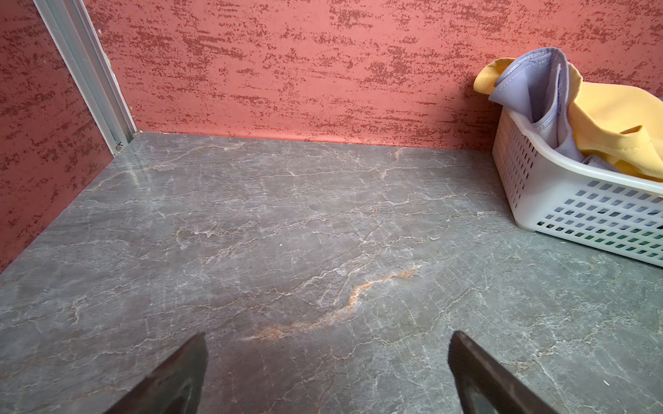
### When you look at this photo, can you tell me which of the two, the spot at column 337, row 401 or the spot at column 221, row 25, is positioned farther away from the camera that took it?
the spot at column 221, row 25

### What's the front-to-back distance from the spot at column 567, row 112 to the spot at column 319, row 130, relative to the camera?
8.0 inches

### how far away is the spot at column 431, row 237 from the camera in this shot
11.5 inches

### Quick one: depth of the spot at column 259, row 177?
13.2 inches

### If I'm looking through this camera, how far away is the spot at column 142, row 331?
7.3 inches

